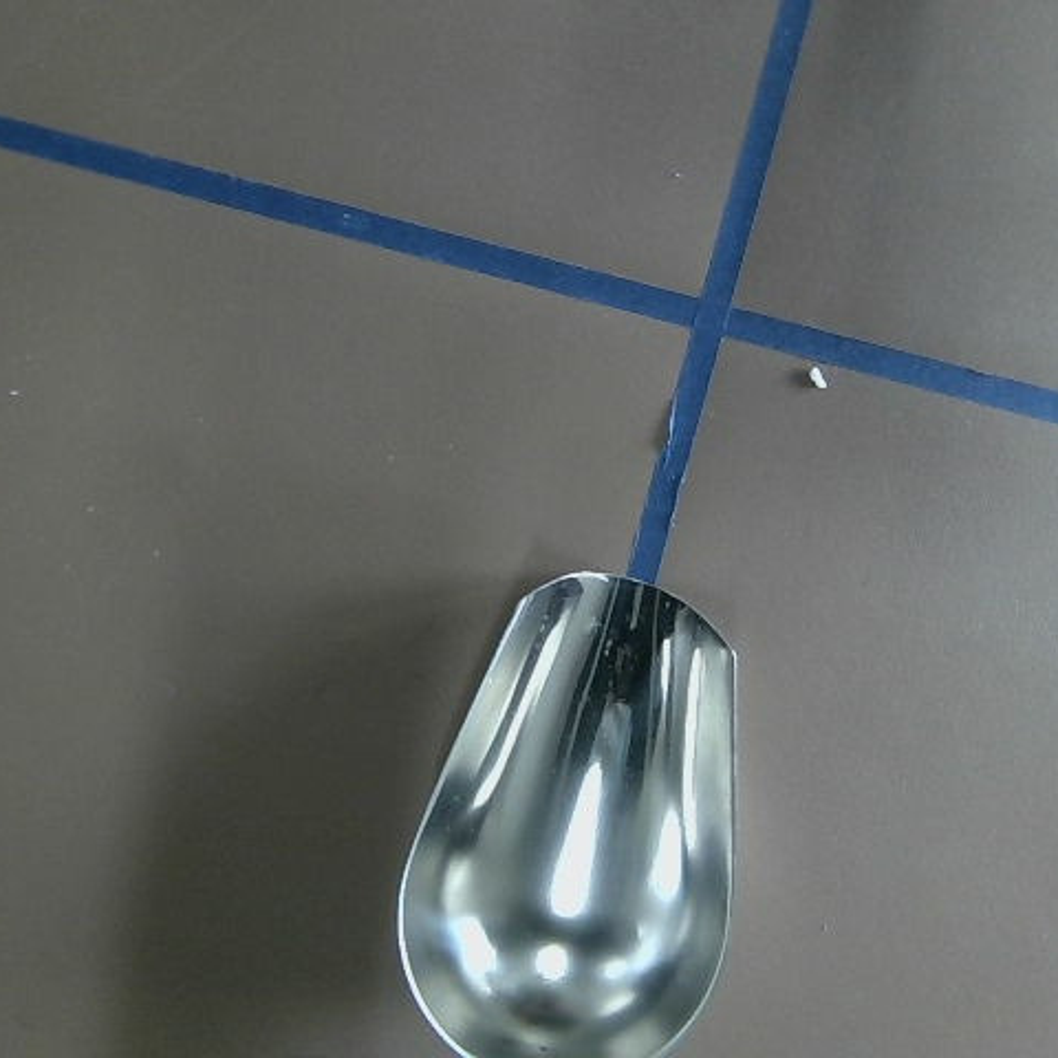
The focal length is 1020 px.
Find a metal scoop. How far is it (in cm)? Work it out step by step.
Position in the image: (567, 876)
Opposite edges: (424, 815), (732, 815)
Size in the image = 732 − 424 = 308 px
Real size ≈ 9.8 cm
Depth = focal length × real size ÷ size in the image = 1020 × 9.8 ÷ 308 = 32.5 cm
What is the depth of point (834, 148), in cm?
33.4
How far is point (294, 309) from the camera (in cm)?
33.4
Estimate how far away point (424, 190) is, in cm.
33.3
